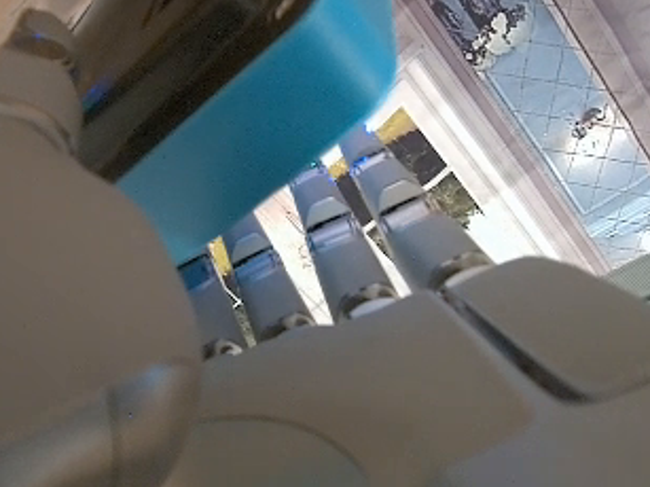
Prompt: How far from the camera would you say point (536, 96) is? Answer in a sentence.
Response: The photo places point (536, 96) at a depth of 79.8 centimeters.

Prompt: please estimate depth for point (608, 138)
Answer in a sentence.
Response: Point (608, 138) appears at a camera distance of 85.8 centimeters.

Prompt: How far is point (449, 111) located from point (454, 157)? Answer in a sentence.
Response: Point (449, 111) and point (454, 157) sit about 7.3 centimeters from each other.

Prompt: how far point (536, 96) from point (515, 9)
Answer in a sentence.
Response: The vector from point (536, 96) to point (515, 9) has a length of 13.2 centimeters.

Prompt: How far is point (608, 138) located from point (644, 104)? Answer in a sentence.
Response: Point (608, 138) and point (644, 104) are 6.2 centimeters apart.

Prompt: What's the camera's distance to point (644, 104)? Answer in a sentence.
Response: From the lens, point (644, 104) is about 83.7 centimeters away.

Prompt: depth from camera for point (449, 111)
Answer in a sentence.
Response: The photo places point (449, 111) at a depth of 77.2 centimeters.

